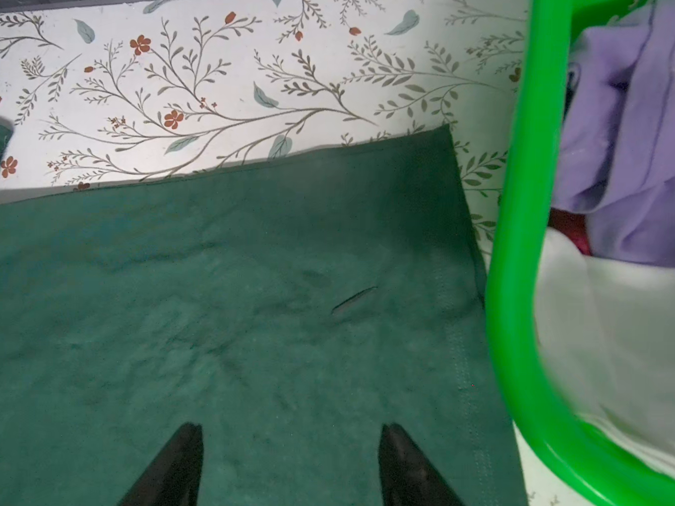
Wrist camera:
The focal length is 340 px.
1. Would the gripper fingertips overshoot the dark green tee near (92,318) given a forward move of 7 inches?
yes
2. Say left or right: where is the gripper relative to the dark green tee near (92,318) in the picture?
right
